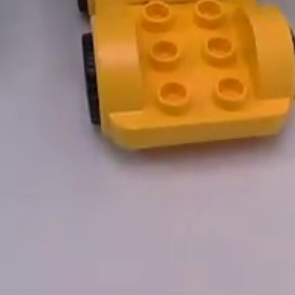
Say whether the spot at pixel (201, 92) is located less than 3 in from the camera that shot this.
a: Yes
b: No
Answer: b: No
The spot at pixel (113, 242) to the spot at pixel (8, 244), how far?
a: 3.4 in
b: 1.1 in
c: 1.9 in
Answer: b: 1.1 in
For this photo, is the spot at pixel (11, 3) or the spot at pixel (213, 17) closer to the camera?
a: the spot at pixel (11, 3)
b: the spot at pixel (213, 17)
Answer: b: the spot at pixel (213, 17)
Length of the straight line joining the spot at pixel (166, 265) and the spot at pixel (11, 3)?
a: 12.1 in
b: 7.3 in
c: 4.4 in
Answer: c: 4.4 in
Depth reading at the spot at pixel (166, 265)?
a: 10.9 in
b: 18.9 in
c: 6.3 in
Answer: c: 6.3 in
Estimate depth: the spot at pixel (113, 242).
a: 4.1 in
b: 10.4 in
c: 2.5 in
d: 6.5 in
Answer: d: 6.5 in
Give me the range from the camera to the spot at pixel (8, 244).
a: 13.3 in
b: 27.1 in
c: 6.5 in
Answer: c: 6.5 in
